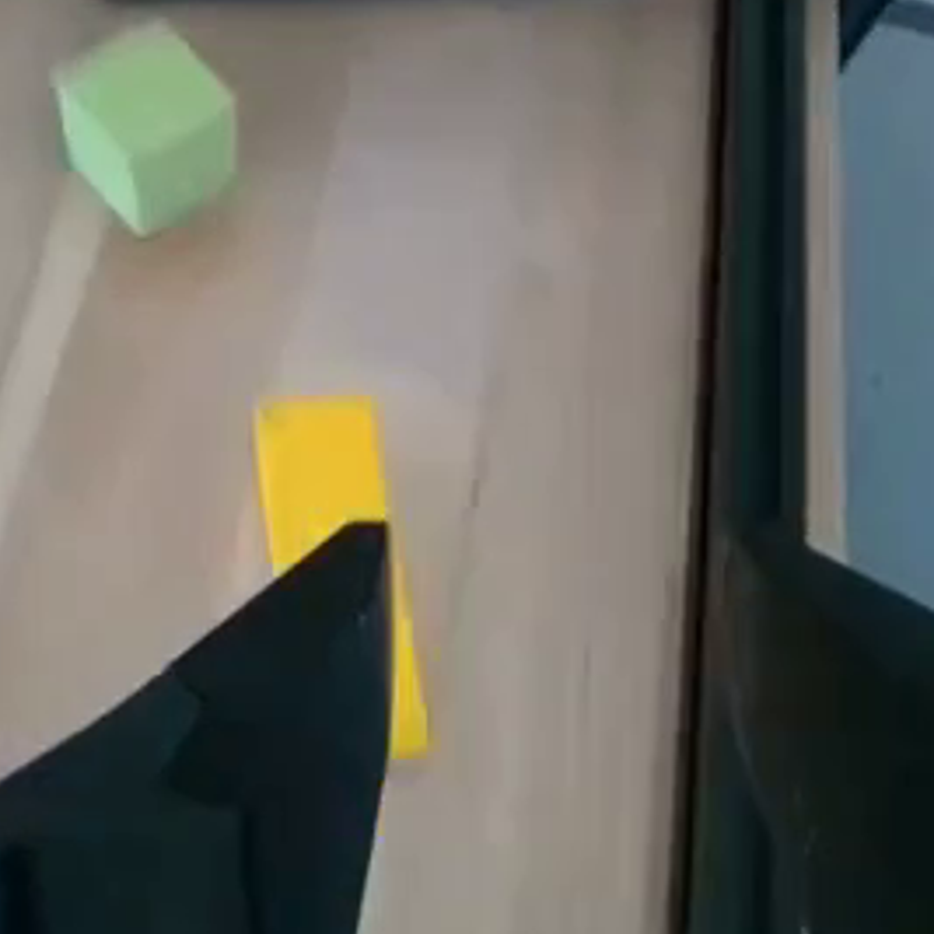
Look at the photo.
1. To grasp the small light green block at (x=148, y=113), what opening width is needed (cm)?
Around 4.0 cm across.
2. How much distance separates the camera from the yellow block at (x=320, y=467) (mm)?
The yellow block at (x=320, y=467) sits about 240 mm away.
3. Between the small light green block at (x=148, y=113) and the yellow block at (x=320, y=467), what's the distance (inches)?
About 3.5 in.
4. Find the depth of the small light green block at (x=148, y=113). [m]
0.253 m, roughly.
